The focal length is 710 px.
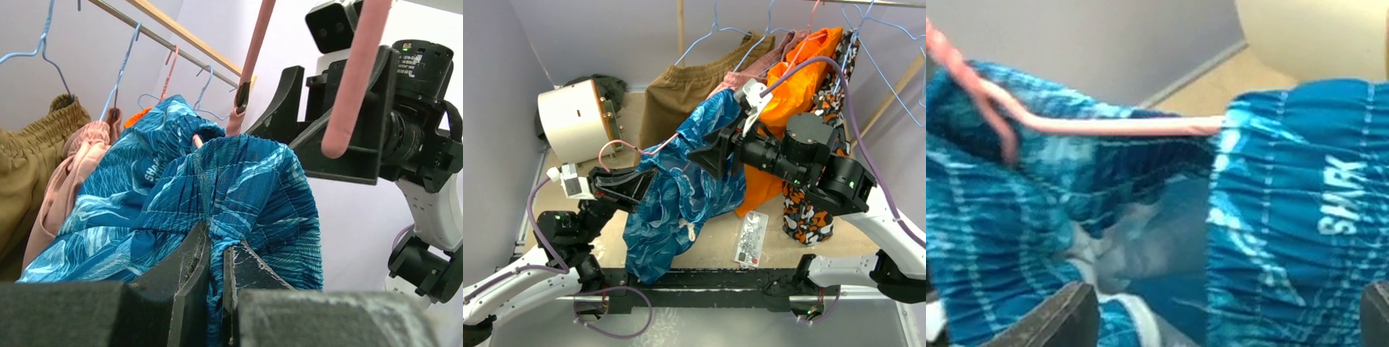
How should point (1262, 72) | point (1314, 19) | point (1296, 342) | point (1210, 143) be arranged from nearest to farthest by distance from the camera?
point (1296, 342)
point (1210, 143)
point (1314, 19)
point (1262, 72)

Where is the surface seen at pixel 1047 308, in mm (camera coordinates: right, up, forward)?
(-19, -23, 124)

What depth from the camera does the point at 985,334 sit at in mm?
187

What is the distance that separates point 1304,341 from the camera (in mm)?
151

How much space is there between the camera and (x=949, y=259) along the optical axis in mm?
185

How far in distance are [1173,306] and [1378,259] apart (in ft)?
0.257

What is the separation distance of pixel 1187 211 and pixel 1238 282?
60mm

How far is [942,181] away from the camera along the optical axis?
184 mm

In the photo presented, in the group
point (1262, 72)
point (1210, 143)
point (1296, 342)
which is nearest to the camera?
point (1296, 342)

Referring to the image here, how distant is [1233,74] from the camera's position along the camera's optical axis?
83.1 cm

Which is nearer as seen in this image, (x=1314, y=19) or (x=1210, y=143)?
(x=1210, y=143)

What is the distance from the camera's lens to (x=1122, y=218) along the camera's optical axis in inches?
8.36

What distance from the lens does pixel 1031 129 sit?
192 mm

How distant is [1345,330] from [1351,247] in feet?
0.068

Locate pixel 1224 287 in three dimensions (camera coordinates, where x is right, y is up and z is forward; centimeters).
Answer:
(1.5, -2.4, 14.9)

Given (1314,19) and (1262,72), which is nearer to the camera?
(1314,19)

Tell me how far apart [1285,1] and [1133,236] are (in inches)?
17.27

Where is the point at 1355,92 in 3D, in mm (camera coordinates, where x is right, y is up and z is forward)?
(42, 17, 149)

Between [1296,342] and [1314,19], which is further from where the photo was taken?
[1314,19]

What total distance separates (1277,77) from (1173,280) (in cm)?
62.3

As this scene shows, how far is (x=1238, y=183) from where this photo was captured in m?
0.149

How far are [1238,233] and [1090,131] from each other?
0.058m

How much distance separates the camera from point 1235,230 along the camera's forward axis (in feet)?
0.482
